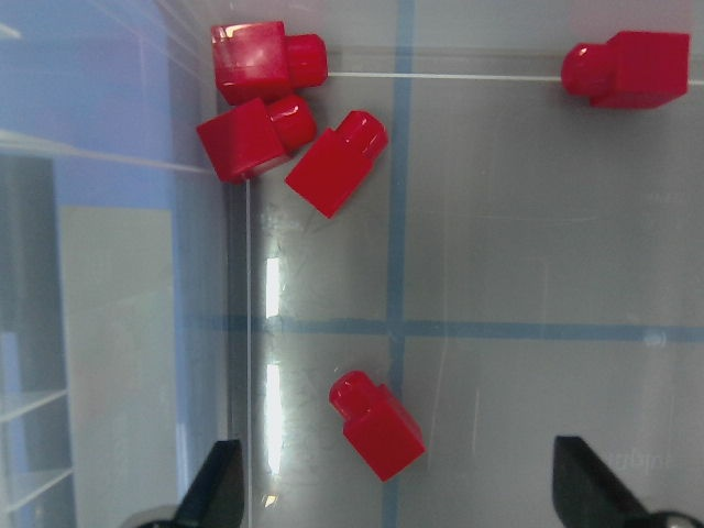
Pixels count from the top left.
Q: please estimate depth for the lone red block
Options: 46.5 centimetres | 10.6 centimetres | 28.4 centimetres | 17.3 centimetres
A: 28.4 centimetres
